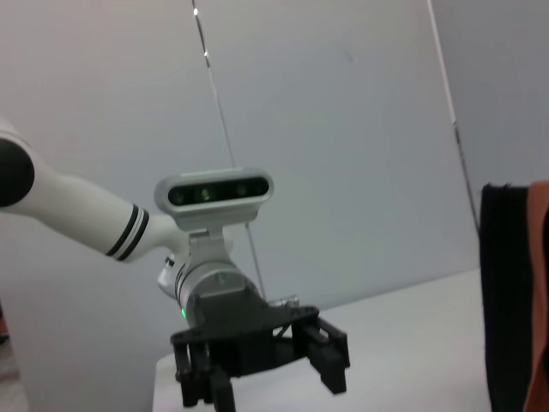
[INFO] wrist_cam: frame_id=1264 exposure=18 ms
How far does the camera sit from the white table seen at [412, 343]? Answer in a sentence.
The white table seen at [412, 343] appears at a camera distance of 711 mm.
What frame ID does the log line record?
The log line records frame ID 1264.
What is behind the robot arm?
Plain, pale grey panels with narrow seams between them stand behind the arm.
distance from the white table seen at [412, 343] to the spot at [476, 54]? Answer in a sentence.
Between the white table seen at [412, 343] and the spot at [476, 54], the distance is 505 mm.
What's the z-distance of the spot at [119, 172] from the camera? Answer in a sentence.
The spot at [119, 172] is at a depth of 876 mm.
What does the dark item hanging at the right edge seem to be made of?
It looks like it is made of fabric.
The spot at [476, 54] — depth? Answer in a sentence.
From the viewpoint of this photo, the spot at [476, 54] is 892 mm away.
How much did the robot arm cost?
I can't tell from the photo.
